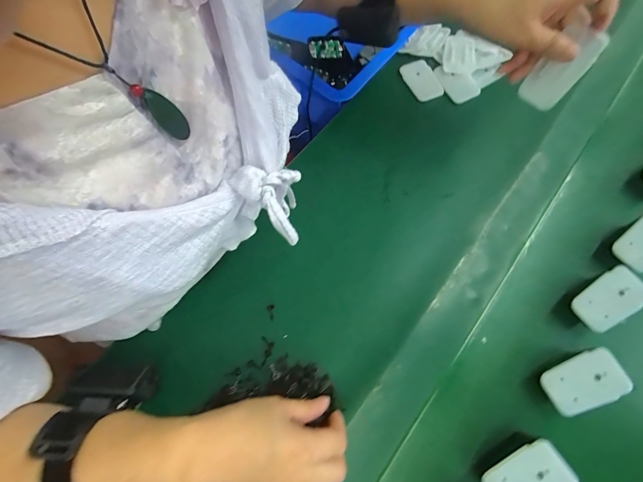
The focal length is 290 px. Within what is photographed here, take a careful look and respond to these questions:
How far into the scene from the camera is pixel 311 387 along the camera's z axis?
0.30 metres

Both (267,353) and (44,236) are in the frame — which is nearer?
(44,236)

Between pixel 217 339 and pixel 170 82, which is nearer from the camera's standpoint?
pixel 170 82

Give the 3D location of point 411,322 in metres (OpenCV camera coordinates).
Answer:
(0.103, 0.094, 0.339)

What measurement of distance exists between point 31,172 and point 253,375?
0.834ft

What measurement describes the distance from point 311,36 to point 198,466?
0.61m

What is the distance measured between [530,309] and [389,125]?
1.080ft

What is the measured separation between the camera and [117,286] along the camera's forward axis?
0.605 feet

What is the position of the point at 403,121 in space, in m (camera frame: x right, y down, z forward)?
(0.125, -0.183, 0.450)

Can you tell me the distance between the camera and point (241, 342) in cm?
33.0

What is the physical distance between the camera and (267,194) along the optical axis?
8.67 inches

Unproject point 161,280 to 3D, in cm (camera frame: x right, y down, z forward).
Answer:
(-11.2, 2.8, 20.5)

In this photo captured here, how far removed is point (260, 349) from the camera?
0.32 m

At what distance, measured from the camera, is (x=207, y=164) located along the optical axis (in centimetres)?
20.9

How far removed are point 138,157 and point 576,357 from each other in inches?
16.01

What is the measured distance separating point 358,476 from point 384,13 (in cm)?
48.7

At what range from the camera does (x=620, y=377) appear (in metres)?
0.27

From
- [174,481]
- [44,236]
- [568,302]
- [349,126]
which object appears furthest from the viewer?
[349,126]

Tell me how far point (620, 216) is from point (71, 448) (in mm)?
618

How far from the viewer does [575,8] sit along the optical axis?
27.6 cm

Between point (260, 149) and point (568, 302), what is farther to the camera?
point (568, 302)

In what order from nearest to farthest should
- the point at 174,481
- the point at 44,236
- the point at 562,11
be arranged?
the point at 44,236 → the point at 174,481 → the point at 562,11

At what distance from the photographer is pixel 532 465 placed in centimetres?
25.5
